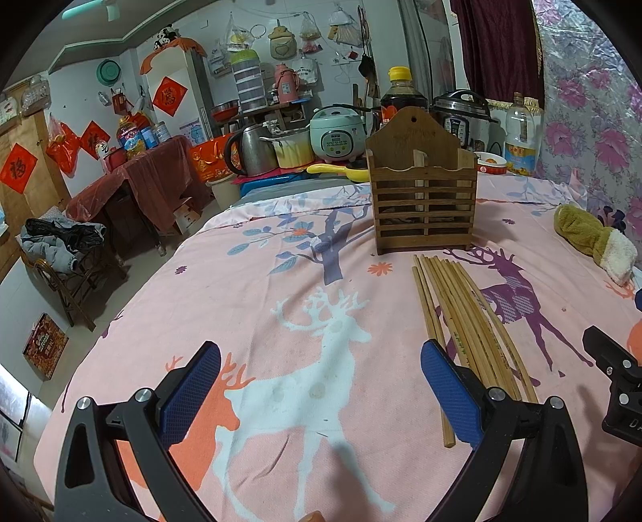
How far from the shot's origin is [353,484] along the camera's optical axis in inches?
4.59

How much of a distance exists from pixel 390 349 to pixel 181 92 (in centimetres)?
255.0

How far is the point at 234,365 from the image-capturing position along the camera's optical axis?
0.212 metres

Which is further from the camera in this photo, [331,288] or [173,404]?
[331,288]

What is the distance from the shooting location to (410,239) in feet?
1.038

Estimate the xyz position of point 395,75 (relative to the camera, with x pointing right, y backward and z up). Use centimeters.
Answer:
(10.8, -26.7, 29.5)

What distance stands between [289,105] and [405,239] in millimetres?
1891

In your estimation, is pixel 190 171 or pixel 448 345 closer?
pixel 448 345

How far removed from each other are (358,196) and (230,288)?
13.50 inches

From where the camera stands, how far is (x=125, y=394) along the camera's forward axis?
18.2cm

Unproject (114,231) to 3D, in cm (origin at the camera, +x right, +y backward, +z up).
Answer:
(-184.9, -158.8, 37.4)

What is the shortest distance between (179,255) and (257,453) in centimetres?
42.3

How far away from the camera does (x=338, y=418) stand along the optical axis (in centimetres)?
16.1

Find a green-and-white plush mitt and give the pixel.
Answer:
(594, 236)

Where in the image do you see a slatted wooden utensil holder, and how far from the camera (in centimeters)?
(423, 197), 28.7 centimeters

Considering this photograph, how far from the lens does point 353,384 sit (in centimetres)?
18.3

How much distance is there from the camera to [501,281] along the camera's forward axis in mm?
243

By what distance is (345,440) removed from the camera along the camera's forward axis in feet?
0.477

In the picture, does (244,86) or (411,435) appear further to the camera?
(244,86)
